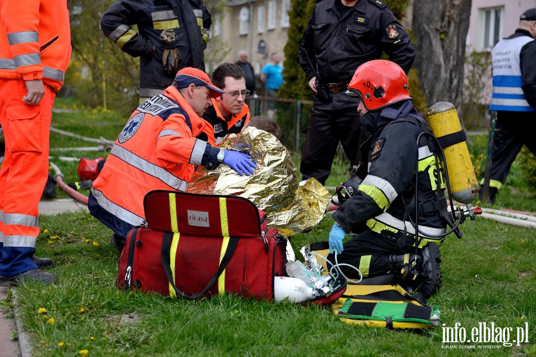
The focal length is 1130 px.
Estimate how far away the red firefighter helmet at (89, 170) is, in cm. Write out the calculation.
Endpoints: (77, 168), (102, 168)
Actual size ≈ 29.6 cm
Size in the image = 102 - 77 = 25 px
Depth = focal length × actual size / size in the image = 1130 × 29.6 / 25 = 1337.9 cm
